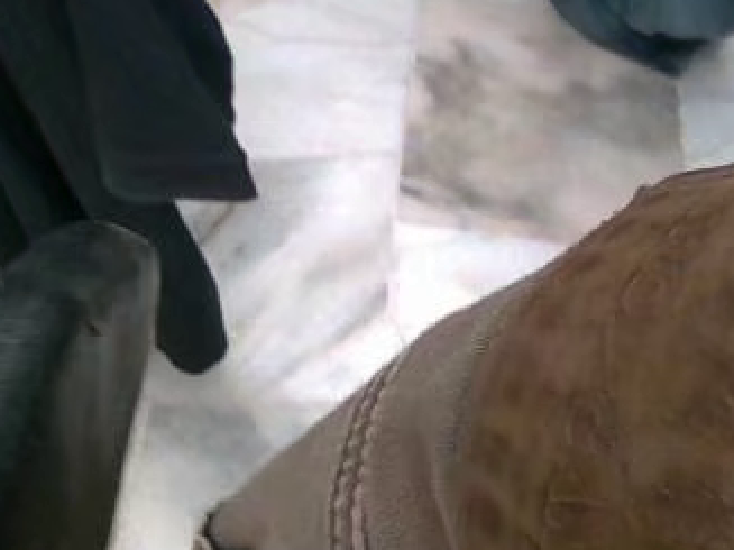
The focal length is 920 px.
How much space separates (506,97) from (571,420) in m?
1.019

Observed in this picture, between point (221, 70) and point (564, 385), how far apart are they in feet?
1.528

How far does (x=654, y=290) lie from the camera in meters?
0.073

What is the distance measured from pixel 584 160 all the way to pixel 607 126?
0.175 feet

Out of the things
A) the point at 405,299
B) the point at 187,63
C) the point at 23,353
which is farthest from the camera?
the point at 405,299

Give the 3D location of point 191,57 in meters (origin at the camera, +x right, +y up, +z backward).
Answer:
(-0.101, 0.125, -0.500)

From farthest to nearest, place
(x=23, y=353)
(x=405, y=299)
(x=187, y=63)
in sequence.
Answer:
(x=405, y=299), (x=187, y=63), (x=23, y=353)

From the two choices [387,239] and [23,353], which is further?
[387,239]

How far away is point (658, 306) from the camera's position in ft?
0.236

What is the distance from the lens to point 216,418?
3.053 ft

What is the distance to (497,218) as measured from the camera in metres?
0.986

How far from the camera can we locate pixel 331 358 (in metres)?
0.943

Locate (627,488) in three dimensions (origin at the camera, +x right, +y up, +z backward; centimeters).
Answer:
(2.0, -1.6, -7.0)

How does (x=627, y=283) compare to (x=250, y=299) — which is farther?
(x=250, y=299)

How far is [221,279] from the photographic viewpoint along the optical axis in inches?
39.82

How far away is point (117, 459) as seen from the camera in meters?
0.085

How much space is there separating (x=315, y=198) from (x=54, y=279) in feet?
3.173

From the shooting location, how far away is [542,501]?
0.077 metres

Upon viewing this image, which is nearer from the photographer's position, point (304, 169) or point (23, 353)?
point (23, 353)

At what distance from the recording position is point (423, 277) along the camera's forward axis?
0.968m

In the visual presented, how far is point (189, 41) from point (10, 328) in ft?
1.479

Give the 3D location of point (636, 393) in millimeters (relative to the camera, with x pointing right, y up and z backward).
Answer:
(20, -9, -70)
